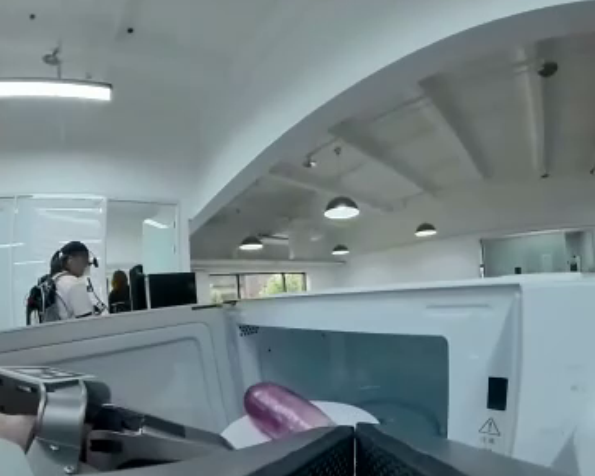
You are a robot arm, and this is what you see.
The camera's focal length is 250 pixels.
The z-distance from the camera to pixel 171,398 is 266 mm.
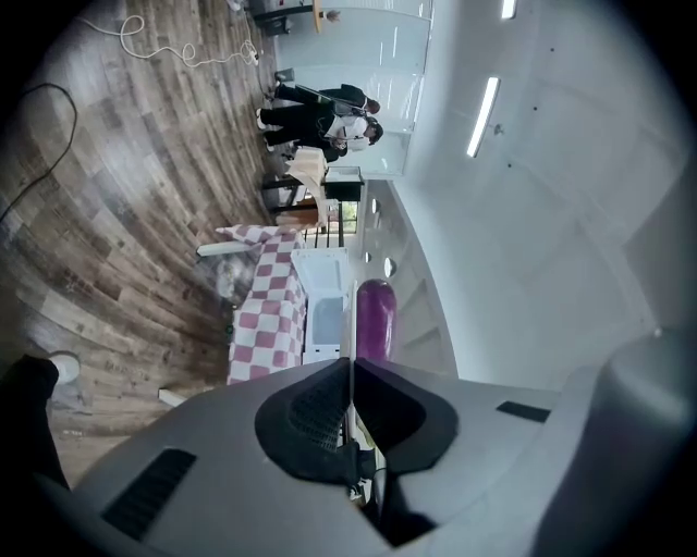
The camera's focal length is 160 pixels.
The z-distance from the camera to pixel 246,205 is 1426 mm.
